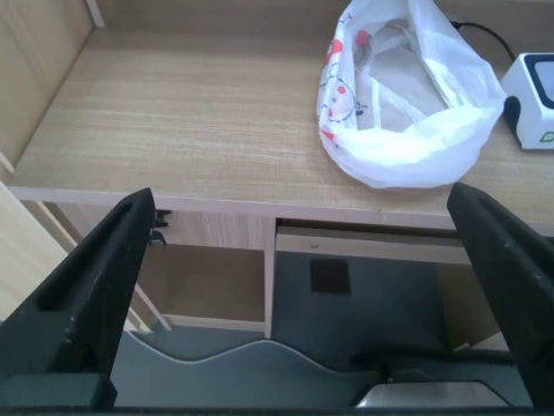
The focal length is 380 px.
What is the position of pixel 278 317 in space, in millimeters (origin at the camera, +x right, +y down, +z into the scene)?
(5, 312, 1083)

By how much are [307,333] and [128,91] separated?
31.25 inches

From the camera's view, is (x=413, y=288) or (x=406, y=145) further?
(x=413, y=288)

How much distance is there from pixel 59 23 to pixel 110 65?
80 millimetres

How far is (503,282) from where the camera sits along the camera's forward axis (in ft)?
0.32

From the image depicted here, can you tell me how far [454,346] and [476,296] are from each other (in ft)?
0.56

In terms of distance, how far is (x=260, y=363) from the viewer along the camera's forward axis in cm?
101.0

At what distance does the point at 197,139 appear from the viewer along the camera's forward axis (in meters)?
0.48

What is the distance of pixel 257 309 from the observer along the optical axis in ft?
3.18

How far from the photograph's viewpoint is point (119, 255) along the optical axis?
0.318ft

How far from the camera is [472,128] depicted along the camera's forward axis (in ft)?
1.30

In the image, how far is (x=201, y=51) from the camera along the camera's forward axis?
586 mm

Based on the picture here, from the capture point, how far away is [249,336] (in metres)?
1.05

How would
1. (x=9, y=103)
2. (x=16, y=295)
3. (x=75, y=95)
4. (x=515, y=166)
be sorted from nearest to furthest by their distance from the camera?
(x=9, y=103), (x=515, y=166), (x=75, y=95), (x=16, y=295)

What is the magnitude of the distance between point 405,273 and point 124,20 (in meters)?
0.99

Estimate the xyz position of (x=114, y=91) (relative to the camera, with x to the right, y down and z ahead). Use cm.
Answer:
(-22.6, -16.1, 52.5)

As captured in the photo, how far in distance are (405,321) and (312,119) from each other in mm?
790

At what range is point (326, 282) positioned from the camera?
114.2 cm

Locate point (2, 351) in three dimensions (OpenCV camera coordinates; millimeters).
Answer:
(-51, 27, 68)

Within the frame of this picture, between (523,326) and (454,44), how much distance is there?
1.750 feet

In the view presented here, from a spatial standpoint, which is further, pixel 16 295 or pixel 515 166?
pixel 16 295

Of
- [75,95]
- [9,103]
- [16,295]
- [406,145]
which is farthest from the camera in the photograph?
[16,295]

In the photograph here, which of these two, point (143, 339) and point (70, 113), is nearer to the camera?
point (70, 113)
